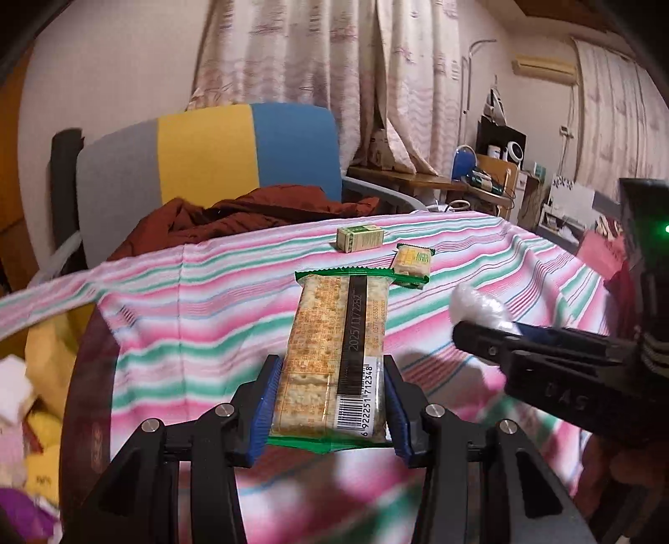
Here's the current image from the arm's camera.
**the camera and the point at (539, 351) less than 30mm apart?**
no

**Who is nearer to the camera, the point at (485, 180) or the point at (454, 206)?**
the point at (454, 206)

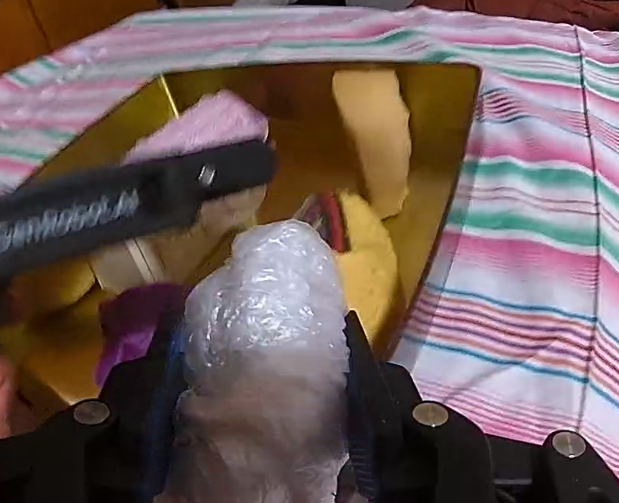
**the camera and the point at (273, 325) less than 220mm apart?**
yes

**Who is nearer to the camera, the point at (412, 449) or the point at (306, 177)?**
the point at (412, 449)

